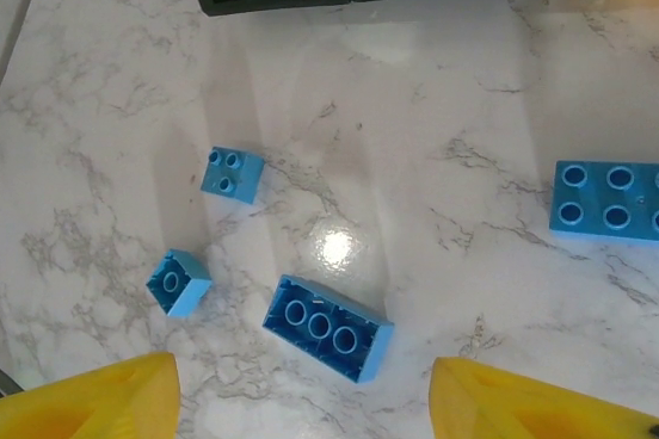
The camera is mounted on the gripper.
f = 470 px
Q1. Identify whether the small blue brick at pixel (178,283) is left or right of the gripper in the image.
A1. Left

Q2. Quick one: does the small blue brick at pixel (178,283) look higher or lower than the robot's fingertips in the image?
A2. Higher

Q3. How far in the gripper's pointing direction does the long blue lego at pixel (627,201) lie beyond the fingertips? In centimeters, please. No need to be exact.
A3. 10 cm

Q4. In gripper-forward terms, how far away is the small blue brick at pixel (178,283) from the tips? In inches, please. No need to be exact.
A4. 7 in

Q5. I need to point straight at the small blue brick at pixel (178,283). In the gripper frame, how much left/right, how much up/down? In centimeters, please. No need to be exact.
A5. Left: 8 cm, down: 10 cm

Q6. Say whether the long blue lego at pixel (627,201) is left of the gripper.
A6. No

